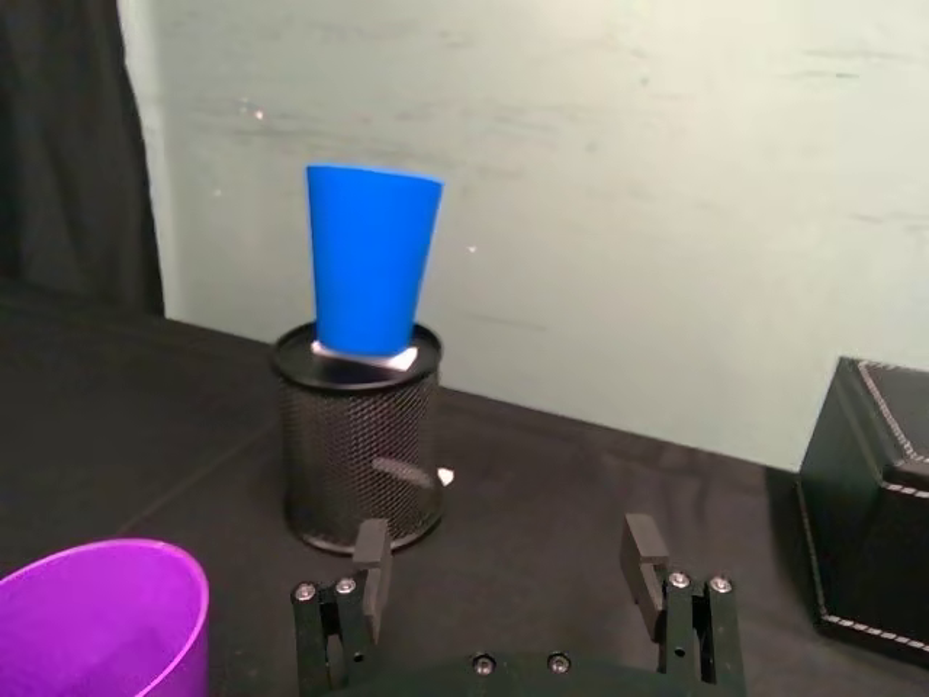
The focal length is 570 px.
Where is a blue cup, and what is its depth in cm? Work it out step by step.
Pixel: (369, 262)
Edges: (361, 356), (375, 169)
Apparent span = √((375 − 361)² + (356 − 169)²) = 188 px
True span ≈ 8.2 cm
Distance from the camera = focal length × true span ÷ apparent span = 570 × 8.2 ÷ 188 = 24.9 cm
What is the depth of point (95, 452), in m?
0.35
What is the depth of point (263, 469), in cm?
34.9
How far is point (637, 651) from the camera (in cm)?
24.5
